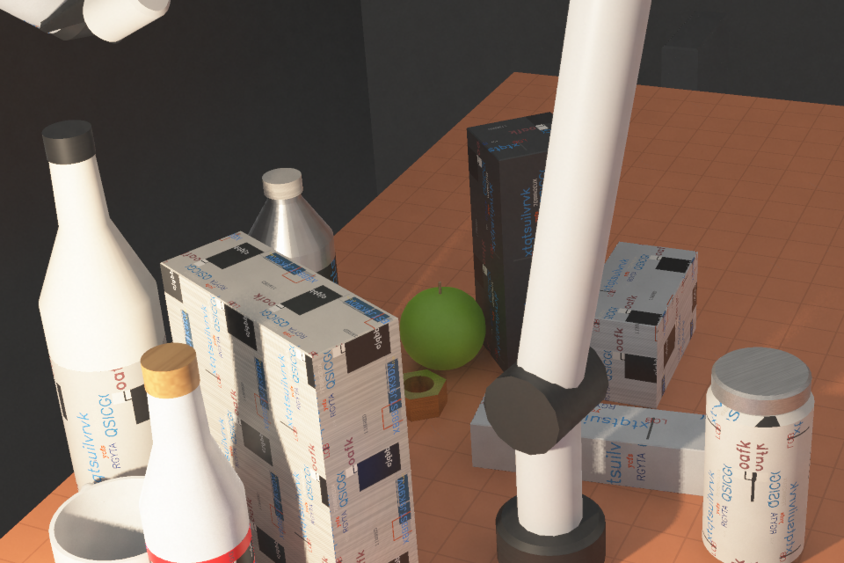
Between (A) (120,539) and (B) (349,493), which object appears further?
(A) (120,539)

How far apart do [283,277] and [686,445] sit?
0.322m

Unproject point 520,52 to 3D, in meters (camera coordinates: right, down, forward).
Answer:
(0.216, -0.505, 3.294)

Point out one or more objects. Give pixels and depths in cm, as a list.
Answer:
- jar [757,456]: 92.0 cm
- bottle [97,318]: 93.5 cm

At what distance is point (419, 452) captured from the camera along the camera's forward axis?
1.111 m

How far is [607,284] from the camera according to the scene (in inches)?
45.97

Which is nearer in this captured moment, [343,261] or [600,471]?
[600,471]

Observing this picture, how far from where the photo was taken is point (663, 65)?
278.5cm

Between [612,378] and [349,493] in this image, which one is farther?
[612,378]

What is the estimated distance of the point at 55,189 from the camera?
92.2 cm

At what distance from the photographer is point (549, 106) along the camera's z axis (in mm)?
1692

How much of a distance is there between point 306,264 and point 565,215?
351 mm

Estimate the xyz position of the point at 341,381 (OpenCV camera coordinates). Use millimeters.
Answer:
(-45, 55, 826)

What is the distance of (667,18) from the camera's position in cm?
323.7

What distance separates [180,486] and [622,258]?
0.503 m

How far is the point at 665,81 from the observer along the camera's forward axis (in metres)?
2.798

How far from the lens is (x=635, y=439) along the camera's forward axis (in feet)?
3.417

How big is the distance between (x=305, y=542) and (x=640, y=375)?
34.5 cm
